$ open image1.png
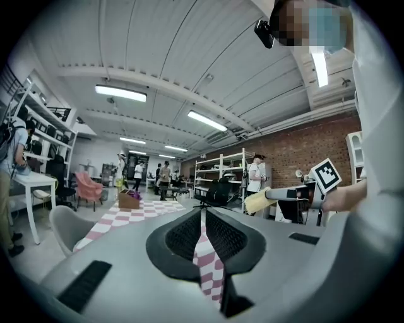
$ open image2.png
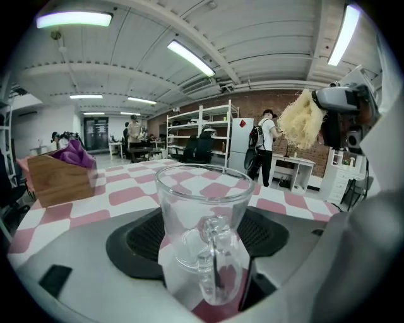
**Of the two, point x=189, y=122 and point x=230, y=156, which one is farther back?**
point x=189, y=122

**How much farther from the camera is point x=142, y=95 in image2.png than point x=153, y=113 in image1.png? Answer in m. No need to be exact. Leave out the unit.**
0.7

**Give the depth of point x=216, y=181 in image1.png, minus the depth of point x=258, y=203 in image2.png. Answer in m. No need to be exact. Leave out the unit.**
3.1

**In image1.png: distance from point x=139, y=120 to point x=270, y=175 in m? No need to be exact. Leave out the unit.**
4.6

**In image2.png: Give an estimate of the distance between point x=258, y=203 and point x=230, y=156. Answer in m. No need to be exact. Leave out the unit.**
2.3

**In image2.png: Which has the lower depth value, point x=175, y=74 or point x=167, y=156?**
point x=175, y=74

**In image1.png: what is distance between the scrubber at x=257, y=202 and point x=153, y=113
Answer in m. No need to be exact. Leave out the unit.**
3.3

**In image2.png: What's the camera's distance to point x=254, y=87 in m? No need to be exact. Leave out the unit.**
2.0

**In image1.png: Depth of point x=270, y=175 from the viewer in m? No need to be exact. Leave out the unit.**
2.3

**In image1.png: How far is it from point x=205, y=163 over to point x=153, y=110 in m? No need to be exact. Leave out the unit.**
3.1

